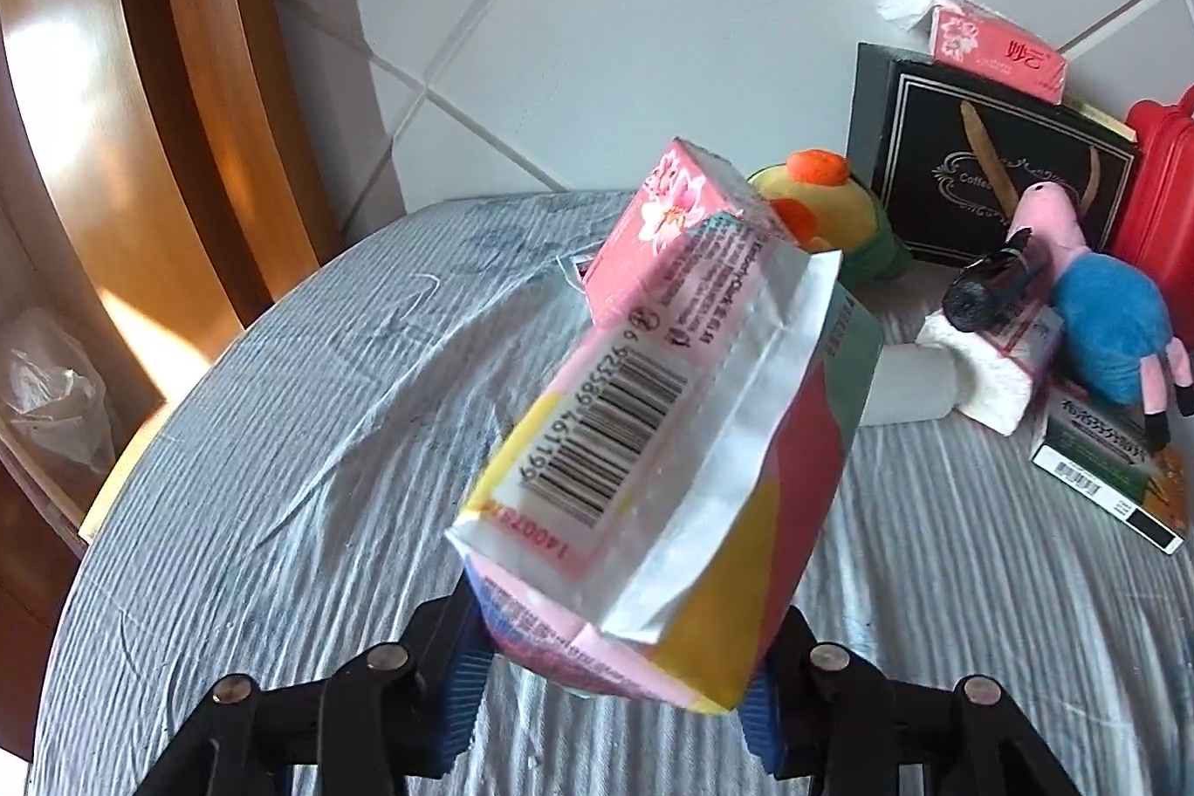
Which horizontal direction does the pink tissue pack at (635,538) take toward the yellow duck plush in this image, right or left? Right.
From this view, does the pink tissue pack appear wider than 2 centimeters? Yes.
With the camera as the reference point, is the black box at (907,148) farther or closer than the pink tissue pack? Farther.
Is the pink tissue pack supposed to come closer to the camera or go farther from the camera to get to the yellow duck plush? Farther.
On the image's horizontal axis, does the black box at (907,148) fall left or right of the pink tissue pack? Right.
To bring the black box at (907,148) over to the pink tissue pack, does the robot need to move it down or up in the image? Down.
If the robot picked up the yellow duck plush, which way would it have to carry it in the image to reach the pink tissue pack, down or up? Down.
